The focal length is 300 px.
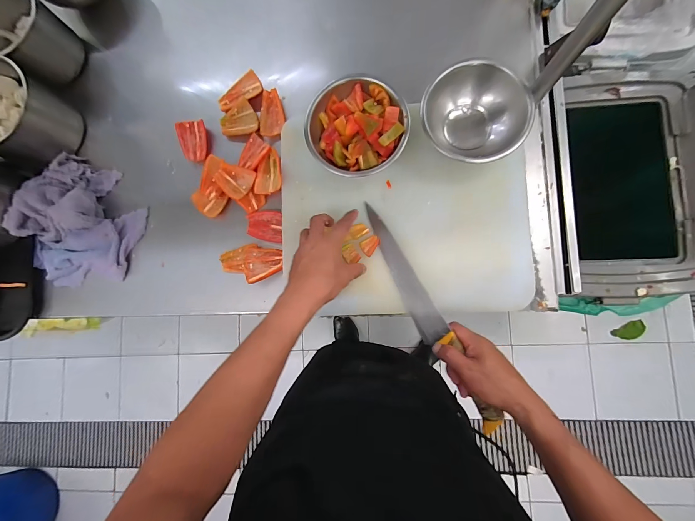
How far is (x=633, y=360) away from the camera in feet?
4.013

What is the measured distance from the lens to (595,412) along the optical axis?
120.7 cm

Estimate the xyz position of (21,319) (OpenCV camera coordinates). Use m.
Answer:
(-0.622, 0.113, 0.572)

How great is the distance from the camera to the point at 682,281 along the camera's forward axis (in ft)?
2.028

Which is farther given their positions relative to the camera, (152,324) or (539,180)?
(152,324)

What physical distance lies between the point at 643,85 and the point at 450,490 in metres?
0.881

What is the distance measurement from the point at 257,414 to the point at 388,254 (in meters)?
0.287

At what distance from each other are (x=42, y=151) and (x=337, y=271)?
60.1 cm

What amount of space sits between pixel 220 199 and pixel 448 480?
535 mm

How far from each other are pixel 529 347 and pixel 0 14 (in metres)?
1.757

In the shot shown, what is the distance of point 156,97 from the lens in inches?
22.76

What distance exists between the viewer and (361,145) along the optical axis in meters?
0.457

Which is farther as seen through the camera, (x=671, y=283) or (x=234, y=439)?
(x=671, y=283)

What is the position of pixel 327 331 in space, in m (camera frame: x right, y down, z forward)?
(-0.092, 0.325, 1.363)

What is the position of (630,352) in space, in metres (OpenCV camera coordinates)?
(1.161, 0.376, 1.228)

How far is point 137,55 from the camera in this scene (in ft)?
1.904

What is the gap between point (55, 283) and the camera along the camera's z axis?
575 mm

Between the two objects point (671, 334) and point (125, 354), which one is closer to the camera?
point (671, 334)

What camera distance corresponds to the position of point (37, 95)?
50.8 centimetres

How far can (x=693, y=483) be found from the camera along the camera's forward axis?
3.828ft

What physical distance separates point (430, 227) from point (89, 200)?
59.9 cm

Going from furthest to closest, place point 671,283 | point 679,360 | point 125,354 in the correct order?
1. point 125,354
2. point 679,360
3. point 671,283

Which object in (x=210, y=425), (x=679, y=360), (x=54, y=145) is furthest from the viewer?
(x=679, y=360)
